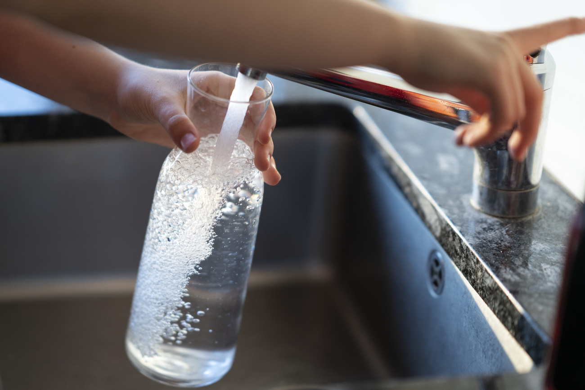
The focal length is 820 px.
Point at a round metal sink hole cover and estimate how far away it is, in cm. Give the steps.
Position in the image: (436, 273)
Edges: (435, 249), (436, 296)
Span in the image = √((436 - 435)² + (296 - 249)²) = 47 px
Physical span ≈ 3.4 cm
Distance = focal length × physical span / span in the image = 820 × 3.4 / 47 = 59.3 cm
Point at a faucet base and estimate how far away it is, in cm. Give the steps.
Position in the image: (504, 201)
Edges: (471, 197), (536, 204)
Span in the image = √((536 - 471)² + (204 - 197)²) = 65 px
Physical span ≈ 4.6 cm
Distance = focal length × physical span / span in the image = 820 × 4.6 / 65 = 58.0 cm
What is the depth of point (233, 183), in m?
0.529
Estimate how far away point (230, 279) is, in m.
0.561
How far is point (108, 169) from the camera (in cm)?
70.8
